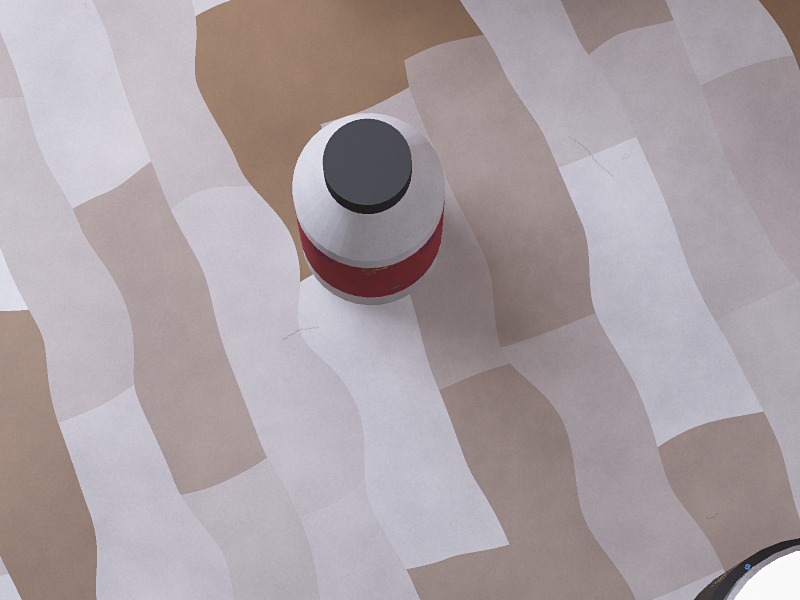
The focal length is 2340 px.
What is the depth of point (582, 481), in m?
0.88
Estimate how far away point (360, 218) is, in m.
0.80
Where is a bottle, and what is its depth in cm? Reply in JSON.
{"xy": [369, 207], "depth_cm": 78.6}
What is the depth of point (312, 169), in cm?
80.8
